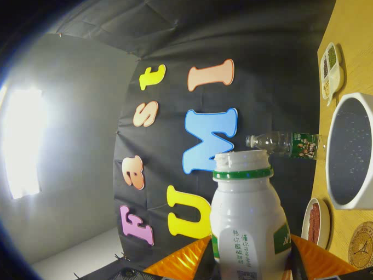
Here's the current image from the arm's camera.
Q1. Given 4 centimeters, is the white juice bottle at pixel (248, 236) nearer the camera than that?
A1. No

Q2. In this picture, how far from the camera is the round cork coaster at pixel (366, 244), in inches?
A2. Around 3 inches

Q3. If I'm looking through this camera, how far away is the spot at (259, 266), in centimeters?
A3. Around 7 centimeters

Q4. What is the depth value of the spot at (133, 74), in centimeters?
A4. Around 135 centimeters

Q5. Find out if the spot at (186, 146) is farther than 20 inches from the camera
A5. Yes

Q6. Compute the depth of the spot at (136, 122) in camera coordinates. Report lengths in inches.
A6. Around 50 inches

